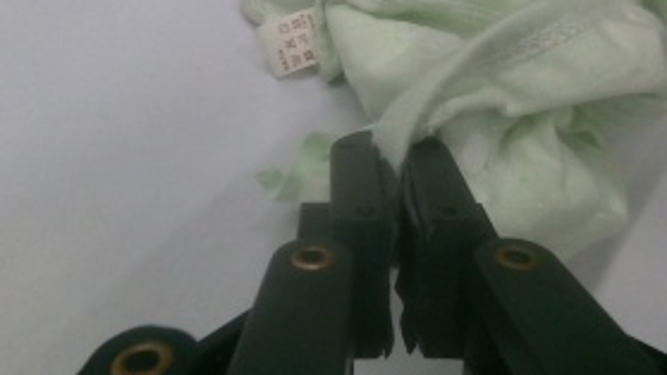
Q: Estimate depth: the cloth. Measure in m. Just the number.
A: 0.114
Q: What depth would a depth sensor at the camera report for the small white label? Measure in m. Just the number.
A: 0.198
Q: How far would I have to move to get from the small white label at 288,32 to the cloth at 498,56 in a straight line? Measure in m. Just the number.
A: 0.102
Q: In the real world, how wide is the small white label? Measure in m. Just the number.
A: 0.019
